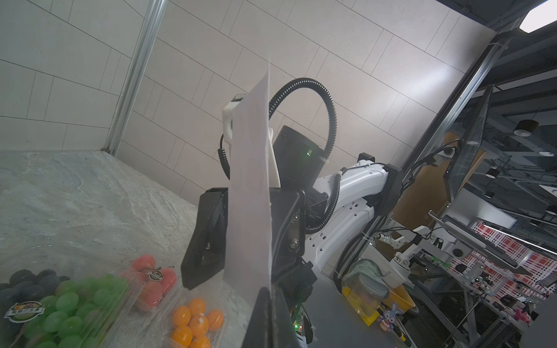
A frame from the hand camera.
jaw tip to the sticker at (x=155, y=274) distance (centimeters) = 33.7
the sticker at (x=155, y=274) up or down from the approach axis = down
